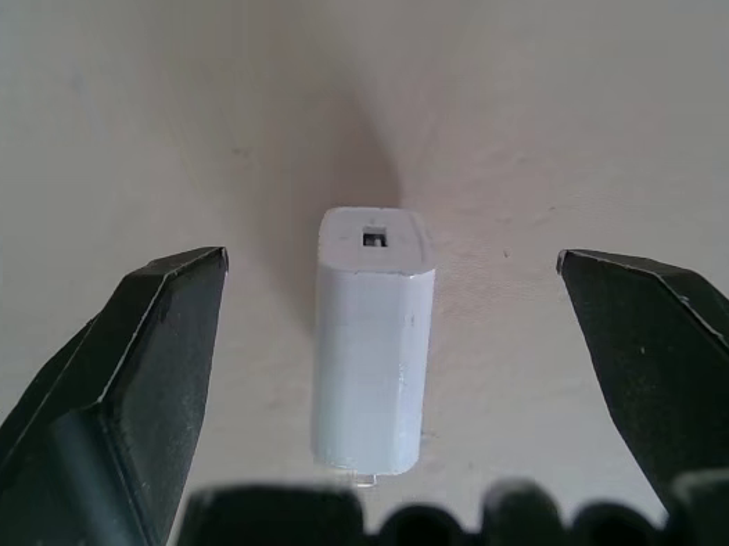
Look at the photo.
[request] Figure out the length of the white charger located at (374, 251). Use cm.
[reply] 5.9 cm
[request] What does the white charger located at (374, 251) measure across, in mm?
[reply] 23 mm
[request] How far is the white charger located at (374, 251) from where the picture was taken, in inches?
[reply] 4.5 in
